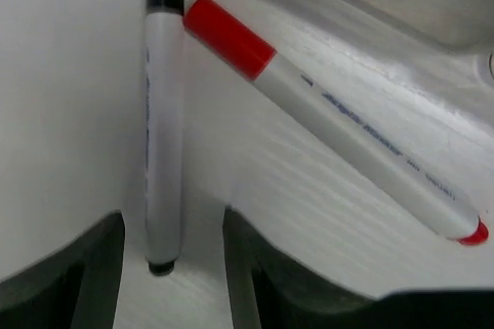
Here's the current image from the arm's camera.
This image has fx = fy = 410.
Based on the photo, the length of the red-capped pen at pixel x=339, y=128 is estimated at 0.124 meters.
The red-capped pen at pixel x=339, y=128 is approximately 0.014 meters in width.
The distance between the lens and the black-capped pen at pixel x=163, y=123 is 0.142 meters.
